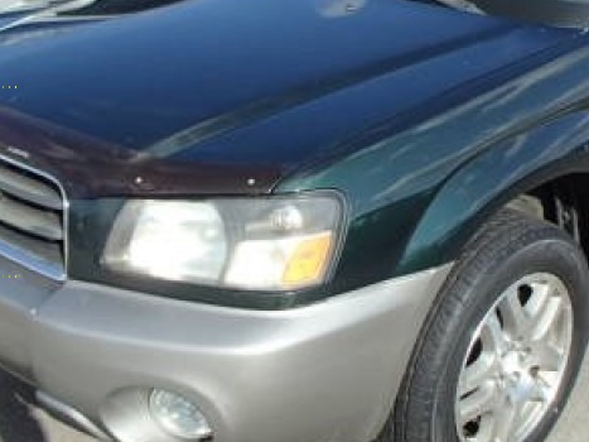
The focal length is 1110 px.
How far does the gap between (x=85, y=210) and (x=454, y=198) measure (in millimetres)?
822

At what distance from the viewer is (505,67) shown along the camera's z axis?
2820 mm

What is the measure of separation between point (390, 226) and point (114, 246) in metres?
0.60

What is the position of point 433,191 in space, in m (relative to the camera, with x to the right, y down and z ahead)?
(0.31, -0.07, 2.51)

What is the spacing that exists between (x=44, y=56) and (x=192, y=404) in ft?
3.47

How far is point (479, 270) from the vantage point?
2.67 meters

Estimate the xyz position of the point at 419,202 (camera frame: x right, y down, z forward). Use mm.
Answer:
(280, -41, 2484)

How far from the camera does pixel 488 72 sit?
2.79 metres

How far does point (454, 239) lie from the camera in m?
2.54

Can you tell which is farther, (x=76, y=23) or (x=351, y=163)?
(x=76, y=23)

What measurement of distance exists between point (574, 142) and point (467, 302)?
0.54m

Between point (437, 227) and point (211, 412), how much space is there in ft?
2.08

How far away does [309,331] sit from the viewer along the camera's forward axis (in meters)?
2.38

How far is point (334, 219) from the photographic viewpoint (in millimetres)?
2385

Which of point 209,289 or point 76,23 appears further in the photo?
point 76,23

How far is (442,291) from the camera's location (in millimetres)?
2635

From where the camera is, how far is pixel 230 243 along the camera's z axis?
239cm

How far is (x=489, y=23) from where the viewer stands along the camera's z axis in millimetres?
3074

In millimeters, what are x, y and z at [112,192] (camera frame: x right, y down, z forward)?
(-388, -63, 2437)

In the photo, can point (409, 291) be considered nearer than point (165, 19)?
Yes

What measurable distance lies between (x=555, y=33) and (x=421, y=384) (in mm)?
1075
